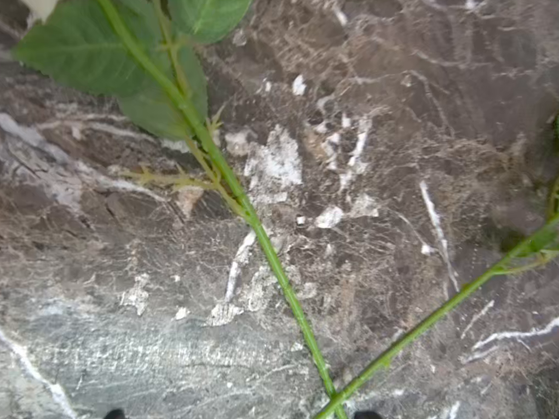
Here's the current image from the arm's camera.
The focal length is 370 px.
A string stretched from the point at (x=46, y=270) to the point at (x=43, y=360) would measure 39mm.
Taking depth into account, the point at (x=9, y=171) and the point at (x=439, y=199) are 237mm apart.
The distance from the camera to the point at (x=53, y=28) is 136mm.
